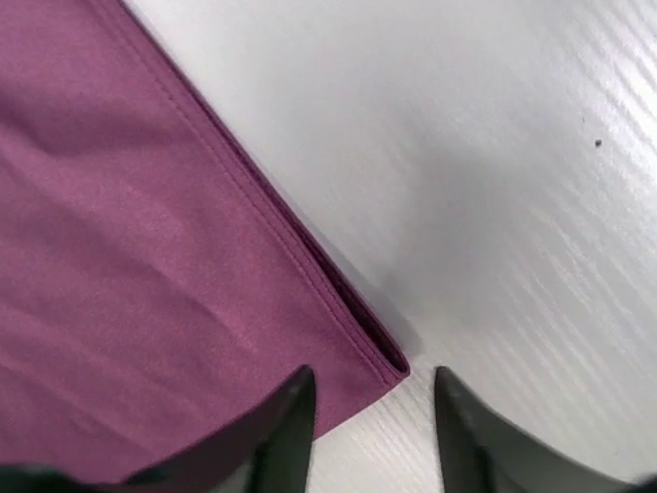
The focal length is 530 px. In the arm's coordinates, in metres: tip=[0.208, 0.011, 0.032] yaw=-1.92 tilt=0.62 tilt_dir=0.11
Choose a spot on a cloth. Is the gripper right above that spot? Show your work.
Cloth: at (138, 285)
Going straight down, the gripper lands at: (395, 347)
Offset right in the picture ≈ -0.099 m
Offset up in the picture ≈ 0.012 m
Picture right, in the arm's axes = (cos(yaw), sin(yaw)) = (cos(-1.92), sin(-1.92)) = (-0.342, -0.940)
Picture up, in the arm's axes = (-sin(yaw), cos(yaw)) = (0.940, -0.342)
Move = offset right * picture right + offset up * picture up = -0.099 * (-0.342, -0.940) + 0.012 * (0.940, -0.342) = (0.045, 0.089) m
Goal = tip + move = (0.208, 0.011) + (0.045, 0.089) = (0.253, 0.100) m
Length of the move = sqrt(0.045^2 + 0.089^2) = 0.100 m
Lined up (within 0.02 m)? 0.100 >= 0.02, so no
